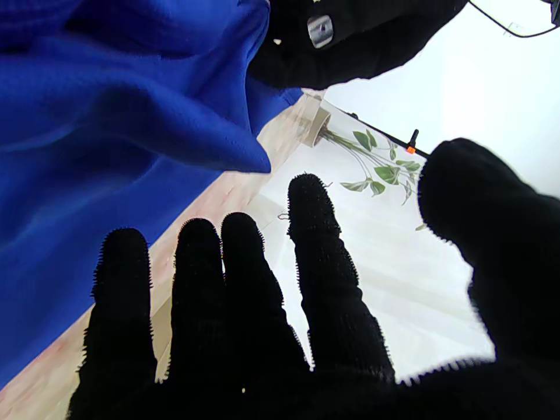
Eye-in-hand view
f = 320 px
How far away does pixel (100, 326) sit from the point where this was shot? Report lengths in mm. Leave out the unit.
87
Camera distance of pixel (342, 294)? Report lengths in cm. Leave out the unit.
9.3
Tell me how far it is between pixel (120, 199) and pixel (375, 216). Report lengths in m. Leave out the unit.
0.713
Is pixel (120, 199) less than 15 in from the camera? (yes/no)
yes
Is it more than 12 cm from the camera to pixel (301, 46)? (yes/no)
yes
